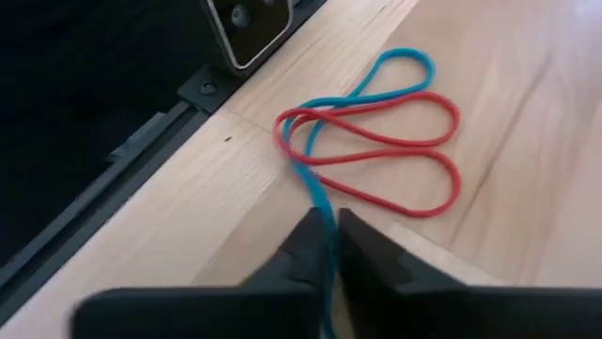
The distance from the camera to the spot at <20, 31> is 42 centimeters.
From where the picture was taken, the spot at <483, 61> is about 13 centimeters away.
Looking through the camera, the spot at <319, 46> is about 15 centimeters away.
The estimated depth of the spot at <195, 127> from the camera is 13 centimeters.
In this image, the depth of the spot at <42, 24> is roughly 43 centimeters.
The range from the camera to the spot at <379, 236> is 8 centimeters.
